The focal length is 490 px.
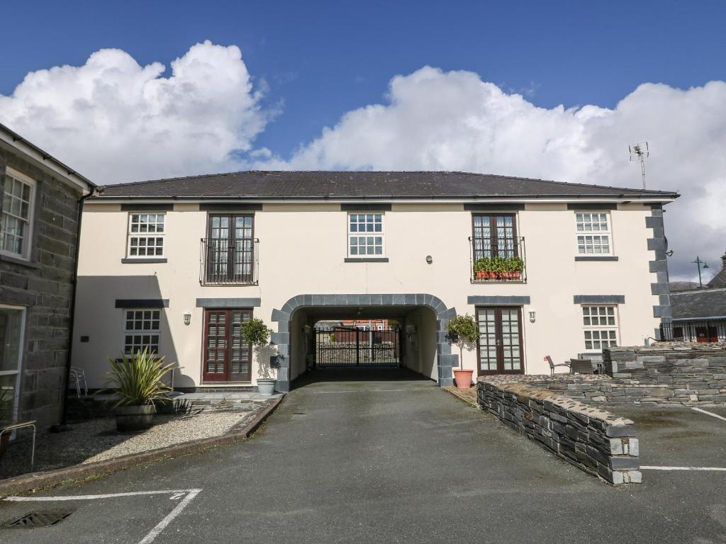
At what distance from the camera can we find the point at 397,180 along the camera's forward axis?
58.3ft

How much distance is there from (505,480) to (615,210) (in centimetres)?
1218

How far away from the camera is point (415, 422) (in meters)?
9.58

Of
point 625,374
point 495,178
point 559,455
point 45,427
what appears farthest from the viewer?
point 495,178

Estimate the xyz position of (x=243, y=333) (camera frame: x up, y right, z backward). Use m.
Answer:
(-1.75, -3.41, -14.04)

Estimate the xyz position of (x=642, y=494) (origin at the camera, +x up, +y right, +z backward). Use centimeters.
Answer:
(-235, 296, -520)

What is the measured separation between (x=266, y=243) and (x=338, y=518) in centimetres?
1091

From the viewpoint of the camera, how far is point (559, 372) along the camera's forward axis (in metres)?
14.4

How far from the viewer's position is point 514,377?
12.0m

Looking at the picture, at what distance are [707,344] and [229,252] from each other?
12789 millimetres

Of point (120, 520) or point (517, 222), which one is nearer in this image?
point (120, 520)

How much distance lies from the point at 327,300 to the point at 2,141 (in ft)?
28.7

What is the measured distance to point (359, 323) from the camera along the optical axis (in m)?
48.3

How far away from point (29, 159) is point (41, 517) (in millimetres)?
6236

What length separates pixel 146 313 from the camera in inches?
574

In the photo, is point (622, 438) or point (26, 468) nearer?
point (622, 438)

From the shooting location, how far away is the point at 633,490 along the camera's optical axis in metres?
5.30

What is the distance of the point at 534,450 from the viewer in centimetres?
716

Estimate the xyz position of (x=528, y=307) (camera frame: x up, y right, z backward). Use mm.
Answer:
(-1062, 5009, -14875)

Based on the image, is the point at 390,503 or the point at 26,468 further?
the point at 26,468

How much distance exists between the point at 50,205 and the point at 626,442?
1029 centimetres

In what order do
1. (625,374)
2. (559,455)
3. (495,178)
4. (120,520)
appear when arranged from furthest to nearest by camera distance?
1. (495,178)
2. (625,374)
3. (559,455)
4. (120,520)

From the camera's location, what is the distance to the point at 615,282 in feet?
49.1
